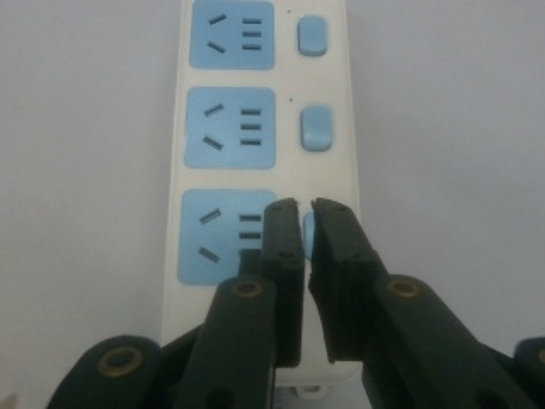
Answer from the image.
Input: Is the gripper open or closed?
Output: The gripper is nearly closed, with only a narrow gap between its fingertips.
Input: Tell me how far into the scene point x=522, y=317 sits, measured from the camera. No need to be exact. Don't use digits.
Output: Sixteen centimetres.
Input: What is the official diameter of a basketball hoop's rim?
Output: A basketball hoop's rim is 18 inches, or about 46 centimetres, in diameter.
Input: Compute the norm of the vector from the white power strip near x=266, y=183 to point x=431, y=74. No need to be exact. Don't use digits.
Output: Eleven centimetres.
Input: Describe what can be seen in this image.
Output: A white electrical device with light blue socket panels and matching blue switches lies on a plain, pale surface. The dark fingers of a gripper reach in from the bottom and cover part of it.
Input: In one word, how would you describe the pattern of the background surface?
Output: Plain
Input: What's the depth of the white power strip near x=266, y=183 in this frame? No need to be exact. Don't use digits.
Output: Fourteen centimetres.
